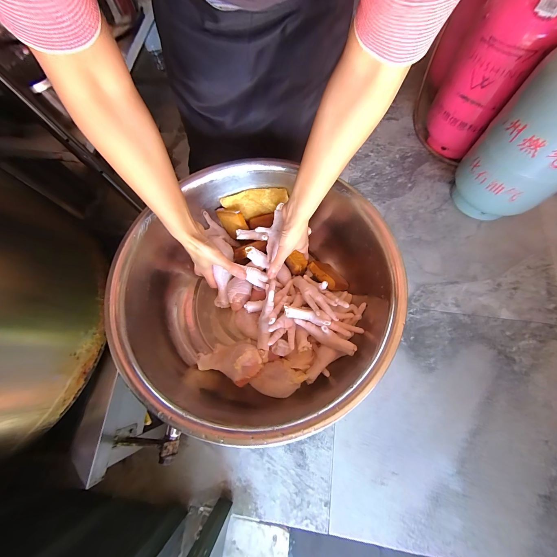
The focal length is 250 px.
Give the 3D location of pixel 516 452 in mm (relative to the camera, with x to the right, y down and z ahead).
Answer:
(756, 554, 789)

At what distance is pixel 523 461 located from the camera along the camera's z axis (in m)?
0.781

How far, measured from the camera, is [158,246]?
466 mm

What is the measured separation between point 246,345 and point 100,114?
0.343 m

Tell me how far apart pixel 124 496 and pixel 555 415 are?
140.4 centimetres

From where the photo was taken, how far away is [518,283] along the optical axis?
950 millimetres

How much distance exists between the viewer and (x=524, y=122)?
2.324 feet

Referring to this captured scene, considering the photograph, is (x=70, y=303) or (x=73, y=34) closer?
(x=73, y=34)

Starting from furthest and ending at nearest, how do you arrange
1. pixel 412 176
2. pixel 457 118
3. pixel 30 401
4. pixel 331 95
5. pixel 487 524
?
pixel 412 176
pixel 457 118
pixel 487 524
pixel 30 401
pixel 331 95

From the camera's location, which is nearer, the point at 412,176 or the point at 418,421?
the point at 418,421

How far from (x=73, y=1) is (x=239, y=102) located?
357mm

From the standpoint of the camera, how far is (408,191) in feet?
3.610

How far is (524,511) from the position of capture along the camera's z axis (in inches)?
29.15

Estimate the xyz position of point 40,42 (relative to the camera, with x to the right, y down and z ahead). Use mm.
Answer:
(-191, -189, 200)

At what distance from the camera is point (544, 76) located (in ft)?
2.196

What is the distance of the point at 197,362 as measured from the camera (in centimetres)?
44.0

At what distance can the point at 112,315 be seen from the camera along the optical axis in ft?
1.191

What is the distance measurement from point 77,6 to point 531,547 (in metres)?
1.437

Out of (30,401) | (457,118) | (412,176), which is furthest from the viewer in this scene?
(412,176)

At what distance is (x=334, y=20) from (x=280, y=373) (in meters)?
0.573

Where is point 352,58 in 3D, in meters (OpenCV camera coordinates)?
(0.079, -0.234, 0.264)

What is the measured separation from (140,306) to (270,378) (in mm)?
253

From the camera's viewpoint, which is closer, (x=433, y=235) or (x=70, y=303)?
(x=70, y=303)
